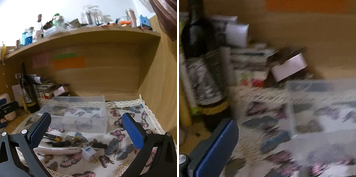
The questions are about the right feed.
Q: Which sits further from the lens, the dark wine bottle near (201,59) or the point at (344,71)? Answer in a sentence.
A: Between the point at (344,71) and the dark wine bottle near (201,59), the more distant from the lens is the point at (344,71).
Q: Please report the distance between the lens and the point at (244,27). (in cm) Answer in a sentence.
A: From the lens, the point at (244,27) is about 33.0 cm away.
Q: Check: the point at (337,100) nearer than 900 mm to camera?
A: yep
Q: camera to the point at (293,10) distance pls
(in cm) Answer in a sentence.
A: Measured from the camera, the point at (293,10) is 41.6 cm away.
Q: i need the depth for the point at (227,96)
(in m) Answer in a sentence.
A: The point at (227,96) is at a depth of 0.357 m.
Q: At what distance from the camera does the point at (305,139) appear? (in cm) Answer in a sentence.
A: The point at (305,139) lies at roughly 24.0 cm from the camera.
